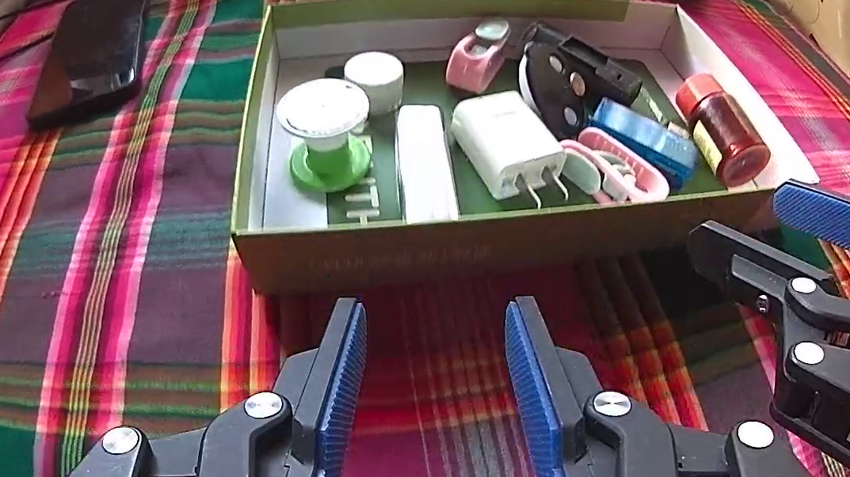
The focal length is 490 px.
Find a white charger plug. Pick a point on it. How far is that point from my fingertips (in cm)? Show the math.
Where the fingertips would meet: pixel (431, 312), depth ≈ 13.1 cm
White charger plug: pixel (507, 142), depth ≈ 18.9 cm
Ahead = object depth - fingertip depth = 18.9 - 13.1 = 5.8 cm
Right of the fingertips ≈ 3.0 cm
Down from the fingertips ≈ -5.2 cm
Distance = √(ahead² + right² + down²) = √(5.8² + 3.0² + (-5.2)²) = 8.3 cm
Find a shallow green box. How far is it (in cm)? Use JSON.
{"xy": [432, 249], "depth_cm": 15.1}
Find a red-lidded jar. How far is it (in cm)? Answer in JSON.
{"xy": [722, 127], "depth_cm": 20.0}
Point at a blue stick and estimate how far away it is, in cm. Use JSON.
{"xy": [642, 140], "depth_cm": 20.4}
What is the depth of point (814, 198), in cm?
14.1
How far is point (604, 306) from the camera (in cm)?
16.9
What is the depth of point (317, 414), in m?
0.075
